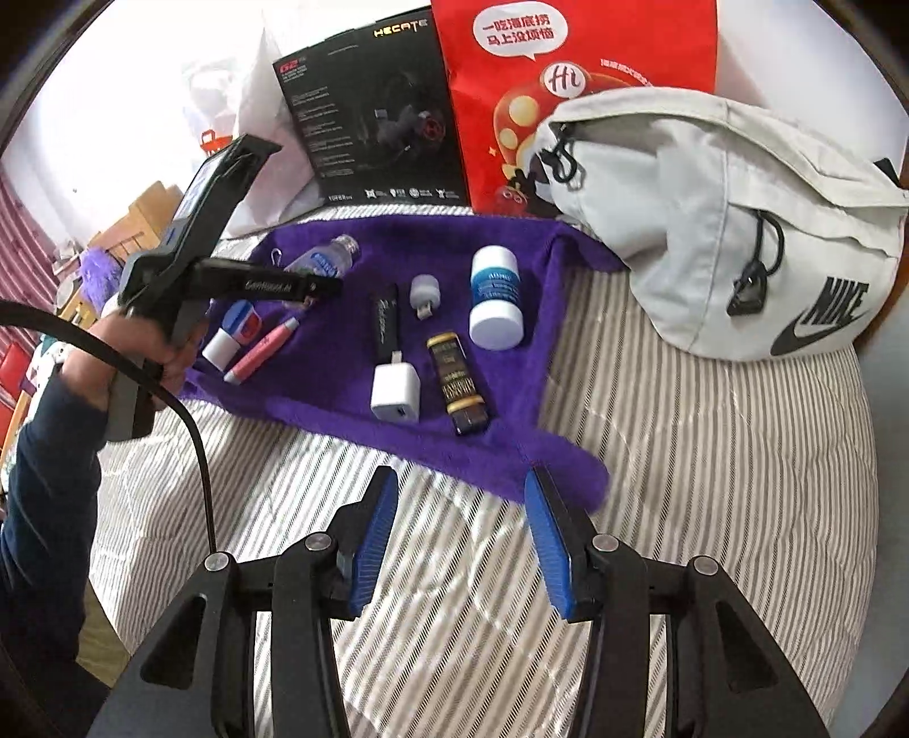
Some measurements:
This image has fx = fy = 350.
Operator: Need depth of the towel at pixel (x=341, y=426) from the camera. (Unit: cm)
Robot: 19.5 centimetres or so.
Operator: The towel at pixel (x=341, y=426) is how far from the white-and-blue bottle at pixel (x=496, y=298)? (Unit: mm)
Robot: About 126 millimetres, straight-line.
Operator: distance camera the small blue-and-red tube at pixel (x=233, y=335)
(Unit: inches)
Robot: About 10.8 inches.
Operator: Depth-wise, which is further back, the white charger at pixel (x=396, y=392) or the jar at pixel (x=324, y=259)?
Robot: It's the jar.
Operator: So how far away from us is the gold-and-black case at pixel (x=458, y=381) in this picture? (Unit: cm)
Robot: Roughly 22.3 centimetres from the viewpoint.
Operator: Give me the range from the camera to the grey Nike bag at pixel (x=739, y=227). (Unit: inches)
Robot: I'd say 5.1 inches.
